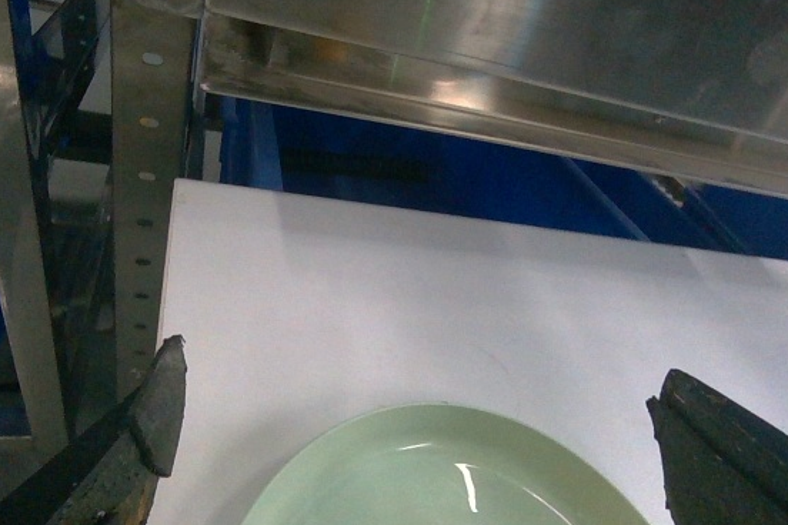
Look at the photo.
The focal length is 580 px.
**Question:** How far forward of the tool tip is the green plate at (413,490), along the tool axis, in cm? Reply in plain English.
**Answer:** The remaining forward travel before the fingers are even with the green plate at (413,490) is 8 cm.

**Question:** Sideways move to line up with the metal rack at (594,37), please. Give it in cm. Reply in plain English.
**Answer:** Measured sideways from the fingers, the position of the metal rack at (594,37) is 9 cm right.

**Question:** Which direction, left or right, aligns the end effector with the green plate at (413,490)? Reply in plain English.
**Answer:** Relative to the end effector, the green plate at (413,490) falls on the right.

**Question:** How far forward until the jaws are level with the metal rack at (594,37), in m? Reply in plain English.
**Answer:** The fingertips would come level with the metal rack at (594,37) after a forward move of 0.18 m.

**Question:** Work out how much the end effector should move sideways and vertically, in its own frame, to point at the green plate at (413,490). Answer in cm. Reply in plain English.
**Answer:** Aligning the claw with the green plate at (413,490) in the end effector's frame takes 1 cm right and 12 cm down.

